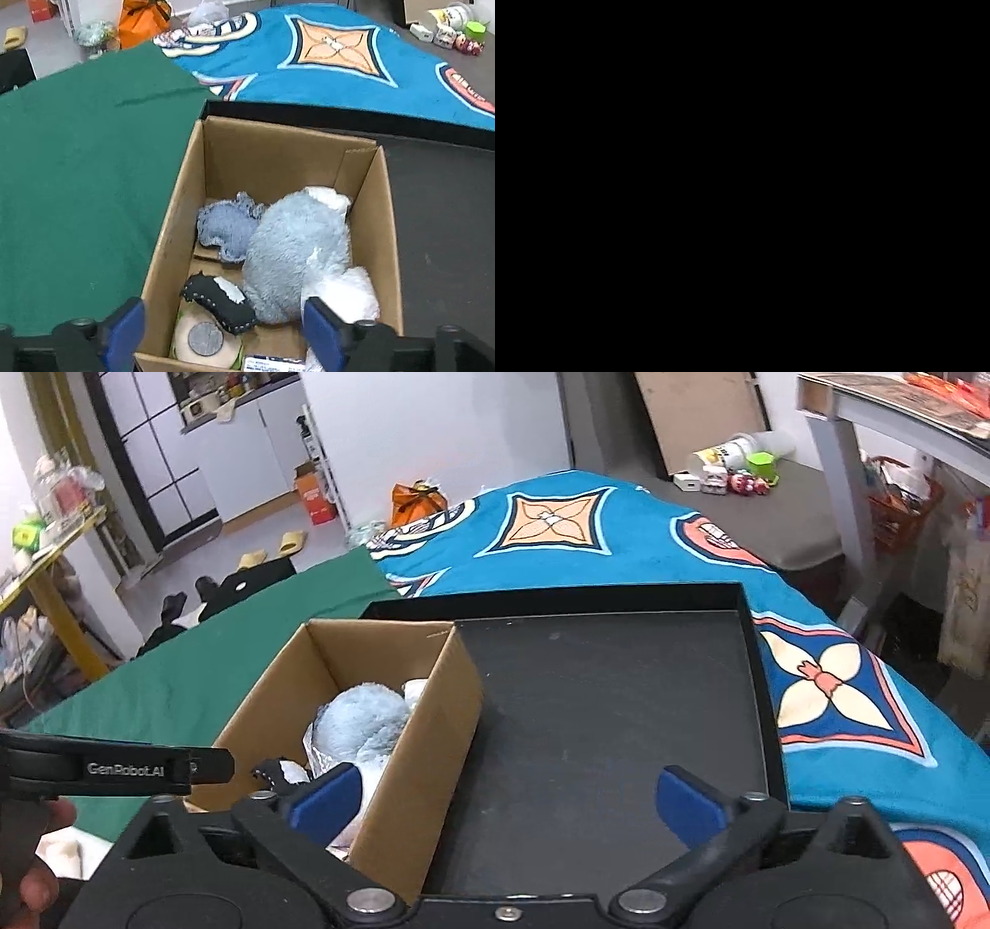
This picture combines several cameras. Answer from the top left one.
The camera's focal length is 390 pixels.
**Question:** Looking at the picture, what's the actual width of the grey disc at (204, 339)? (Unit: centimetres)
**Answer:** Around 2.5 centimetres.

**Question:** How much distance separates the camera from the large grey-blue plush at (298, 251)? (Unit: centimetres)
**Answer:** Around 25.2 centimetres.

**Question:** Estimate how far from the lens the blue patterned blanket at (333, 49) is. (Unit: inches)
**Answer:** Around 22.8 inches.

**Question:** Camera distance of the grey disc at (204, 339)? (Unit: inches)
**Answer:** Around 10.0 inches.

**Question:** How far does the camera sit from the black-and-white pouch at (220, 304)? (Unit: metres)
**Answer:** Around 0.247 metres.

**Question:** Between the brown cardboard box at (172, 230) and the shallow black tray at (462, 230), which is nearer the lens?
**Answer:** The brown cardboard box.

